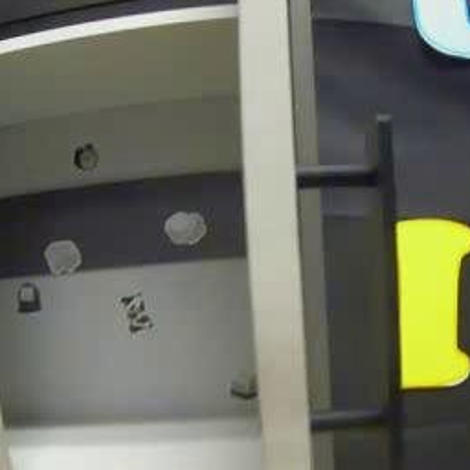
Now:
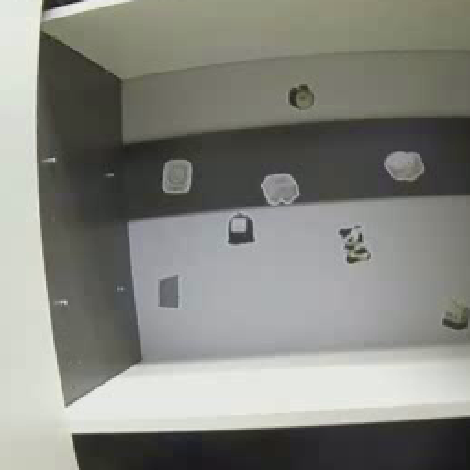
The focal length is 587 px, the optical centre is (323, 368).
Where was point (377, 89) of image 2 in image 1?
[164, 144]
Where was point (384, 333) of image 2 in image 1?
[174, 405]
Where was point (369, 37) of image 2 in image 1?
[150, 91]
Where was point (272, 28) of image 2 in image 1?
[42, 92]
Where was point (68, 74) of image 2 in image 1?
out of view
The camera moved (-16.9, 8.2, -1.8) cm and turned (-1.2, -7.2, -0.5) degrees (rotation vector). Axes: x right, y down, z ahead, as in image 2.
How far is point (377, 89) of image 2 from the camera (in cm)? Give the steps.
In image 1: (164, 144)
Lens distortion: too large to triangulate
Depth by eye: about 65.2 cm
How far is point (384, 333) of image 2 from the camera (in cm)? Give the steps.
In image 1: (174, 405)
Lens distortion: too large to triangulate
Depth by eye: about 73.0 cm
